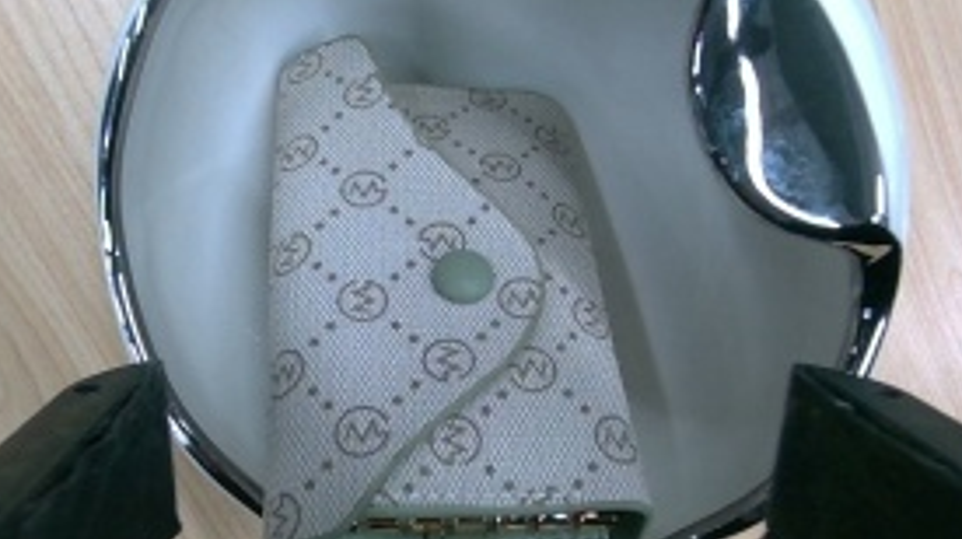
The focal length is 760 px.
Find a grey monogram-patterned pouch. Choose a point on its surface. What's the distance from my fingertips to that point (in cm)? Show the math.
Where the fingertips would meet: at (464, 397), depth ≈ 11.2 cm
Grey monogram-patterned pouch: at (453, 481), depth ≈ 11.8 cm
Forward = object depth − fingertip depth = 11.8 − 11.2 = 0.6 cm
Right of the fingertips ≈ -0.1 cm
Down from the fingertips ≈ 1.3 cm
Distance = √(forward² + right² + down²) = √(0.6² + (-0.1)² + 1.3²) = 1.4 cm
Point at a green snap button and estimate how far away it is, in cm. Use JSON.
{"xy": [463, 271], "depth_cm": 13.0}
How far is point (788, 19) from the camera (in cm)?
9.6
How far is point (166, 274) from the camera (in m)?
0.14
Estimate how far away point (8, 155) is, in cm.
18.1
